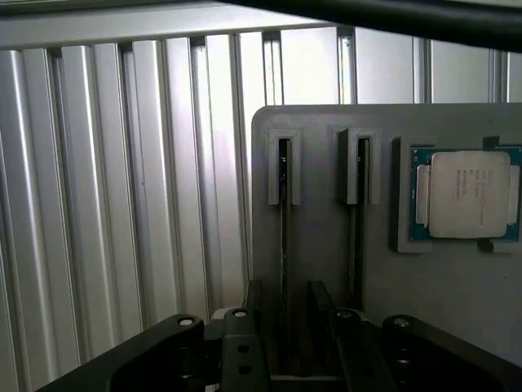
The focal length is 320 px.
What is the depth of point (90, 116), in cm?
18.1
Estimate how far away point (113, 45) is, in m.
0.177
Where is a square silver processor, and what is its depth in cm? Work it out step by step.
Location: (470, 180)
Edge pixels: (469, 151), (469, 238)
Size in the image = 238 − 151 = 87 px
Real size ≈ 4.2 cm
Distance = focal length × real size ÷ size in the image = 320 × 4.2 ÷ 87 = 15.4 cm
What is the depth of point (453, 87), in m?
0.170
